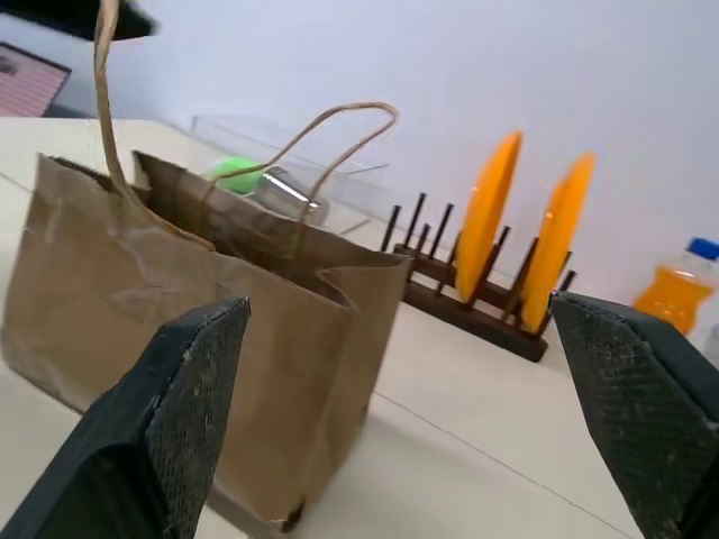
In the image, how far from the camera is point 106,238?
0.196 metres

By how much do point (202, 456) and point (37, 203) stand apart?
0.190 m

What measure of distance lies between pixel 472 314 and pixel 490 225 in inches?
4.20

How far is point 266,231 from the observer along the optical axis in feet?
0.743

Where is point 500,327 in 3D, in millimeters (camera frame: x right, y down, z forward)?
(151, 58, 455)

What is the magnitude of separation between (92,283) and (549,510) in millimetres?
294

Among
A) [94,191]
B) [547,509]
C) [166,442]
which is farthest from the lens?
[547,509]

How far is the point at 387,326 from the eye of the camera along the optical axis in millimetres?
228

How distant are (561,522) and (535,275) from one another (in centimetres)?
21.1

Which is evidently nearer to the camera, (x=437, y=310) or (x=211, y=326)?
(x=211, y=326)

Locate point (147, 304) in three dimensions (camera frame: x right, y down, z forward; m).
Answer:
(-0.089, 0.015, 0.192)

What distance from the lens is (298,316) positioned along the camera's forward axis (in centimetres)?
18.2

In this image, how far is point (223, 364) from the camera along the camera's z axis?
3.42 inches

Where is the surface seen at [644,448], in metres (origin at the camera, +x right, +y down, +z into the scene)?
(0.047, 0.029, 0.071)

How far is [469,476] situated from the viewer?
0.940 ft

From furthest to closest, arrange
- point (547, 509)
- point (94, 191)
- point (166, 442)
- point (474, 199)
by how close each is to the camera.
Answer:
point (474, 199) > point (547, 509) > point (94, 191) > point (166, 442)

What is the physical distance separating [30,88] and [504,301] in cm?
102.9

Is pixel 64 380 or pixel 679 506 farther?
pixel 64 380

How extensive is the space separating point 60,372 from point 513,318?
1.323 feet

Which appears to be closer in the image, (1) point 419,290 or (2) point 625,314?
(2) point 625,314

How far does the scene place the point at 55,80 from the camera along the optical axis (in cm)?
90.6

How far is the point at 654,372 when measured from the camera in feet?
0.223

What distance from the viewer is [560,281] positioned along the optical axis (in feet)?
1.885
